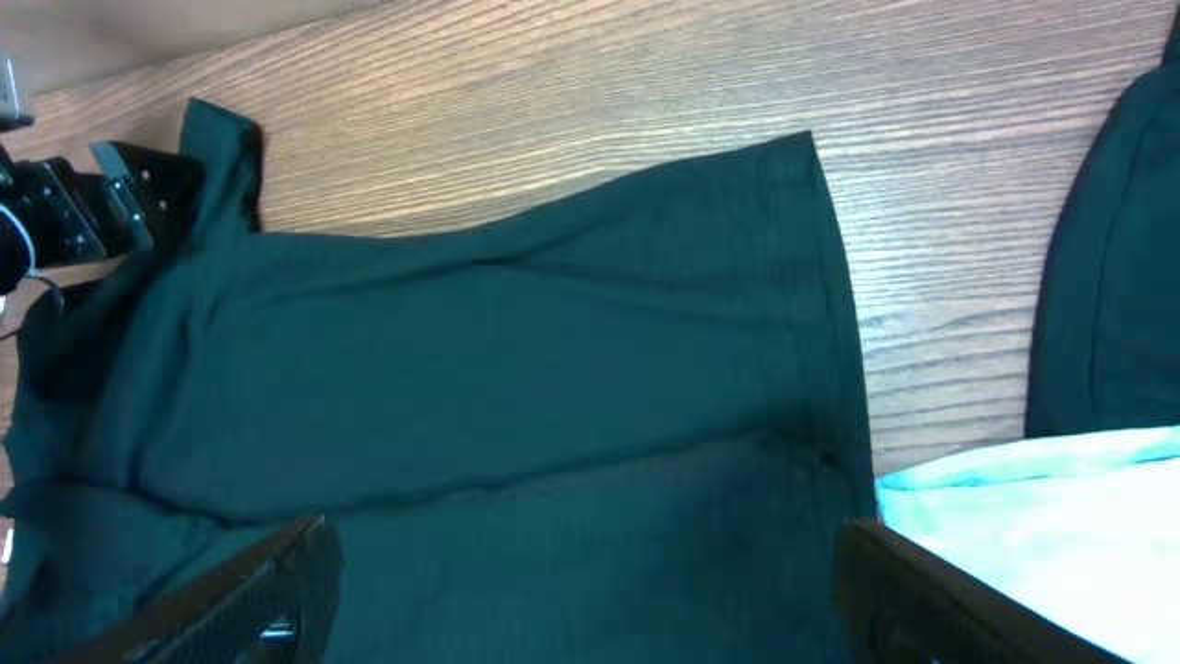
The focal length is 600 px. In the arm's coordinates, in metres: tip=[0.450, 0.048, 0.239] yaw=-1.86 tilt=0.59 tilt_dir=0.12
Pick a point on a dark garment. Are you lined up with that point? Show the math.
Dark garment: pixel (546, 390)
Spot straight below the gripper: (701, 440)
Gap right in the picture ~ -0.091 m
Gap up in the picture ~ 0.027 m
Picture right, in the arm's axes = (cos(yaw), sin(yaw)) = (cos(-1.86), sin(-1.86)) = (-0.285, -0.958)
Picture up, in the arm's axes = (-sin(yaw), cos(yaw)) = (0.958, -0.285)
Move = gap right * picture right + gap up * picture up = -0.091 * (-0.285, -0.958) + 0.027 * (0.958, -0.285) = (0.052, 0.079) m
Target = tip + move = (0.450, 0.048) + (0.052, 0.079) = (0.502, 0.127) m
Length of the move = sqrt(0.052**2 + 0.079**2) = 0.095 m
Lined up (within 0.02 m)? 0.095 >= 0.02, so no
